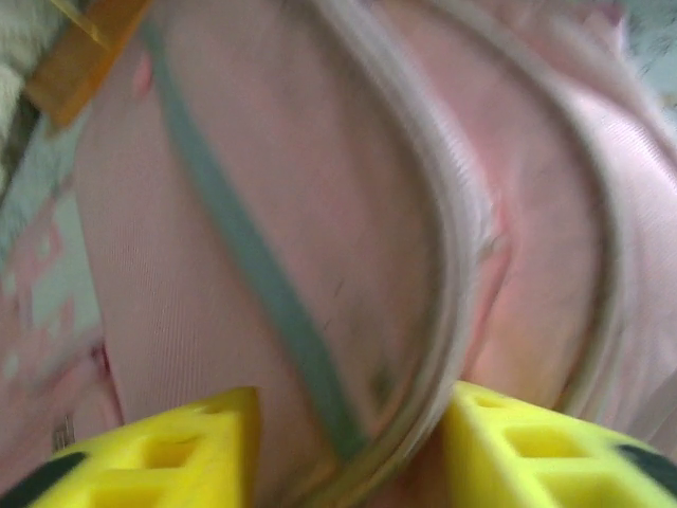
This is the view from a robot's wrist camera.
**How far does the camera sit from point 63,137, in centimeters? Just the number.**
45.5

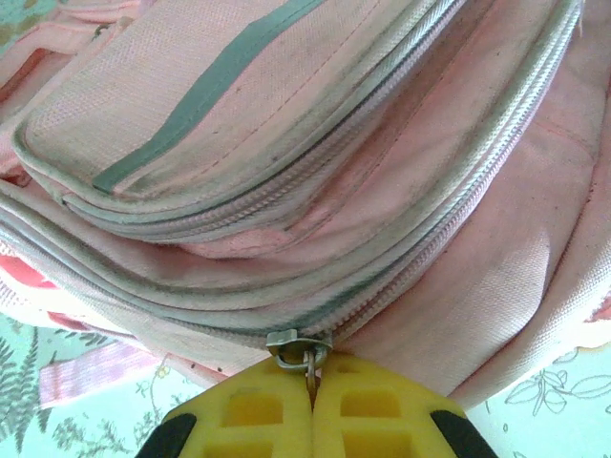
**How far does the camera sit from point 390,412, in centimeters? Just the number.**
7.0

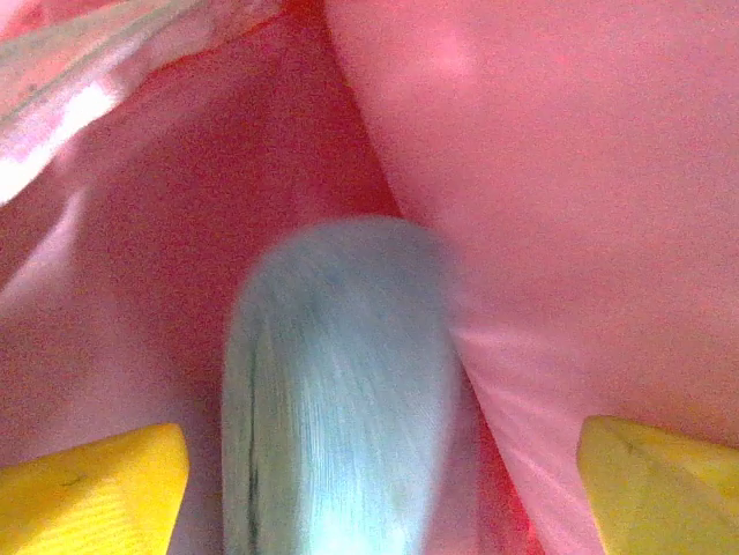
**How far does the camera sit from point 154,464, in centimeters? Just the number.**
8.3

